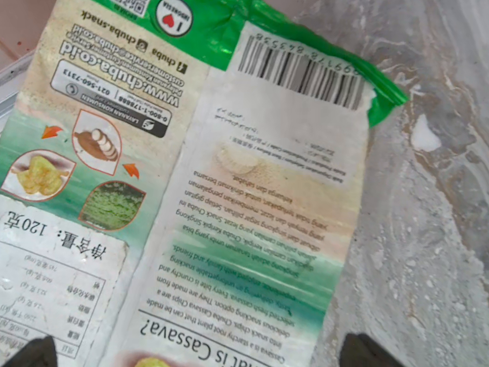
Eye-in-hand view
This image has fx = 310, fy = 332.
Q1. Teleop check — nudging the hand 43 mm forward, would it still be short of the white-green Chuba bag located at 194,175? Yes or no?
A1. Yes.

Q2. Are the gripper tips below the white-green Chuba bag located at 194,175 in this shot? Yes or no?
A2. Yes.

